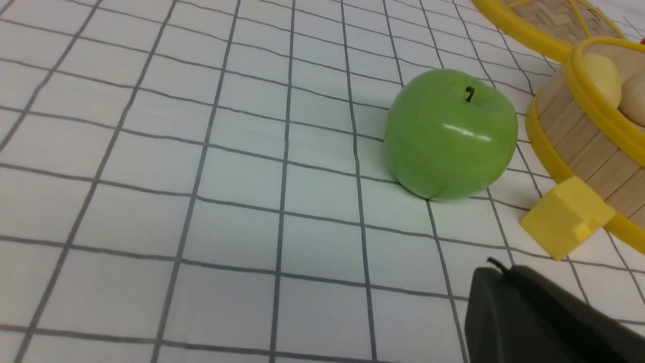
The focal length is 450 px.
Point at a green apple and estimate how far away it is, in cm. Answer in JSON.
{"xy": [451, 129], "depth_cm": 24.7}
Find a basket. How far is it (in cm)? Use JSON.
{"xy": [587, 142], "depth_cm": 32.7}
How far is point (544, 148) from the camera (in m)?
0.358
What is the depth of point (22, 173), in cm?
21.7
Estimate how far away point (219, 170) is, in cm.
25.4
